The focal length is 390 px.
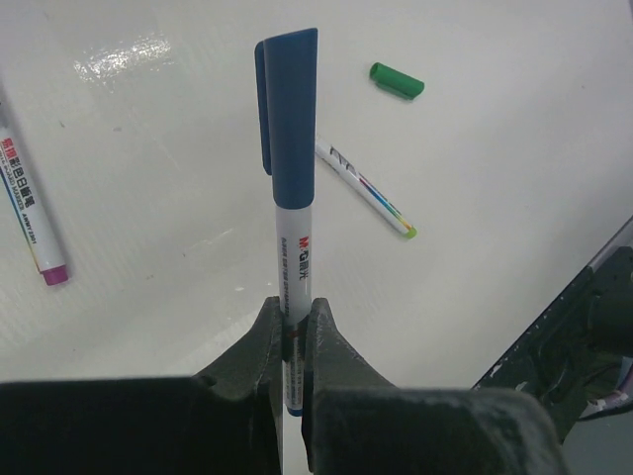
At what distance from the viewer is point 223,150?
21.7 cm

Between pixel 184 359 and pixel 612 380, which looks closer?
pixel 184 359

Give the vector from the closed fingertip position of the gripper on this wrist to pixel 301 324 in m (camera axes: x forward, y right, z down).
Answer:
(-0.027, 0.002, 0.001)

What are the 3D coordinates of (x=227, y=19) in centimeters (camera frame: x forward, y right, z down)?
(21.7, -5.3, -12.6)

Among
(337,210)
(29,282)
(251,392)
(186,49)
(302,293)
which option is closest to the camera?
(251,392)

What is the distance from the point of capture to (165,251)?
0.204 m

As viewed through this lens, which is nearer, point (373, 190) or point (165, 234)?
point (165, 234)

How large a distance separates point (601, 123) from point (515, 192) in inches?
6.74

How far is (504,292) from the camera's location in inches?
13.49

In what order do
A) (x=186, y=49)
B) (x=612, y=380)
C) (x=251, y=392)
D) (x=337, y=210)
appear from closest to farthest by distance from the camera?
(x=251, y=392), (x=186, y=49), (x=337, y=210), (x=612, y=380)

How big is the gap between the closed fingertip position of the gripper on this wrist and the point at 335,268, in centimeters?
10.9

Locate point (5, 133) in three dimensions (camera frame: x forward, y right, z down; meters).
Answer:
(0.164, -0.136, -0.046)

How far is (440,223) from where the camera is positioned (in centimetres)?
30.2

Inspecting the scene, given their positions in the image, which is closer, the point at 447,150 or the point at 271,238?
the point at 271,238

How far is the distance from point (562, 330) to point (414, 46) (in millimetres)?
295

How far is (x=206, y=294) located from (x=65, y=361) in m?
0.072

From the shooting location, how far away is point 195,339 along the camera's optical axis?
21.2 centimetres

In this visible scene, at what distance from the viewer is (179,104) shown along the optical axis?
0.673ft

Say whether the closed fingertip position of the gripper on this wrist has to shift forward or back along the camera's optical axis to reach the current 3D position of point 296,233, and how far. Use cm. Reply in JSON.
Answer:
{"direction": "back", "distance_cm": 4.6}

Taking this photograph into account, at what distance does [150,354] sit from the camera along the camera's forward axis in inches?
7.92

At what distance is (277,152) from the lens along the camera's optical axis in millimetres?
89

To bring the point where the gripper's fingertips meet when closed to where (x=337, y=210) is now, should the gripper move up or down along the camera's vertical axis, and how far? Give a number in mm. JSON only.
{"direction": "up", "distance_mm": 45}

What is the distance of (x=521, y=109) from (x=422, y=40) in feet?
0.414

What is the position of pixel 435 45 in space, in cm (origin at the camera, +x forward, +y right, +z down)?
(29.5, 8.8, -15.1)

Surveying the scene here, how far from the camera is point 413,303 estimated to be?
0.952 feet

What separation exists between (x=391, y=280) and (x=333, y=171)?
89mm

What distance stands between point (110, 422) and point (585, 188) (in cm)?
48.2
